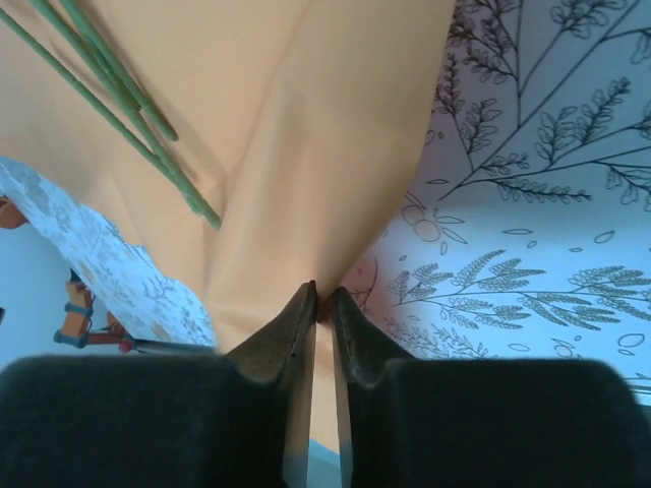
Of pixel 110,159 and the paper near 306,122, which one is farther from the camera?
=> pixel 110,159
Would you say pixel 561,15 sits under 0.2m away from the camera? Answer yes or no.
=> yes
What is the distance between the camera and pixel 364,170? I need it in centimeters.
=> 13.6cm
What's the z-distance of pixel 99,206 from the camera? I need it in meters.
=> 0.381m
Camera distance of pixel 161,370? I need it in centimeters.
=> 3.4cm
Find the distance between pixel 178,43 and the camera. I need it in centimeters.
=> 17.3cm
